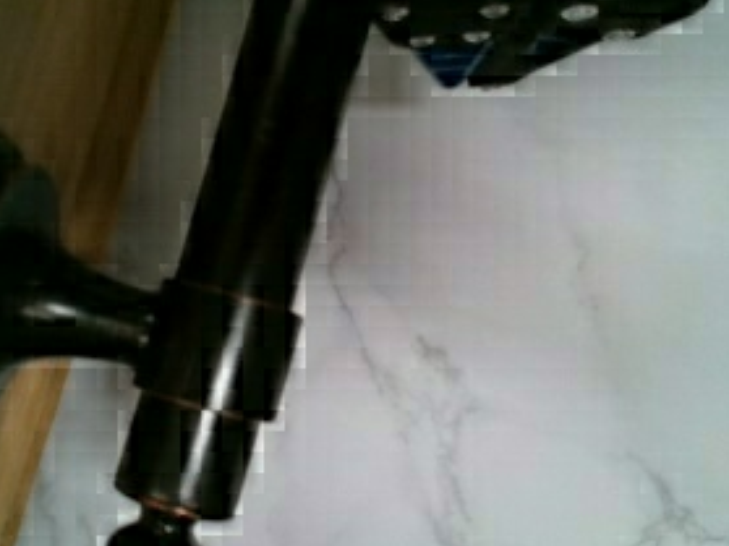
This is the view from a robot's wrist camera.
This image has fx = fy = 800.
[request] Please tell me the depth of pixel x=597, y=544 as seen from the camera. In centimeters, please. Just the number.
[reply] 23.2
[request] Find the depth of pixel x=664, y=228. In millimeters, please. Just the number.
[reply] 242
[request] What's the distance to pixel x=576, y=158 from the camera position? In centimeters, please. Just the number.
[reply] 24.0
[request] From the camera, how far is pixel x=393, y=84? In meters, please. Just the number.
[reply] 0.236
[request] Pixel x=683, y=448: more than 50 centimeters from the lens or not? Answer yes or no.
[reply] no
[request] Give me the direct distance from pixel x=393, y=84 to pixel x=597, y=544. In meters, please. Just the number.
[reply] 0.143
